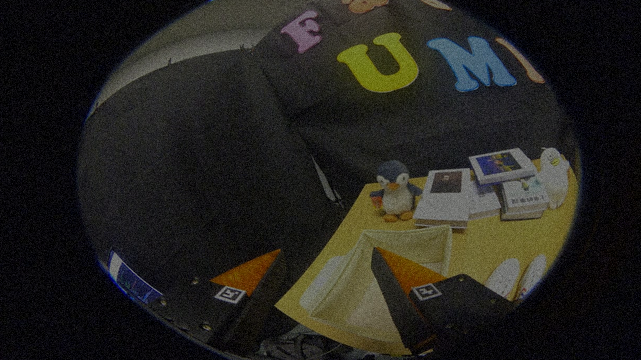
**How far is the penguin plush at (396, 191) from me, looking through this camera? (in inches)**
21 in

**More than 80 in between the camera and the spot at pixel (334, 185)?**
No

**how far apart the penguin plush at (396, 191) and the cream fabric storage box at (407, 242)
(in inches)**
10 in

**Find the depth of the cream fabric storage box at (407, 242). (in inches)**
12 in

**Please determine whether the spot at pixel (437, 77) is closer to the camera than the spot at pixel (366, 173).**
Yes

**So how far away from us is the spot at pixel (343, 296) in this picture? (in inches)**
11 in

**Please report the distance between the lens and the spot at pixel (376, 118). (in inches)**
30 in

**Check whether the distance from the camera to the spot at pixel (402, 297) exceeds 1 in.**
Yes

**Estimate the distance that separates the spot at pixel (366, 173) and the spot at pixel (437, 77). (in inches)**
28 in

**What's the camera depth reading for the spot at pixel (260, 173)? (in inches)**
33 in

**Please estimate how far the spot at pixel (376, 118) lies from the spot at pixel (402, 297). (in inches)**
33 in

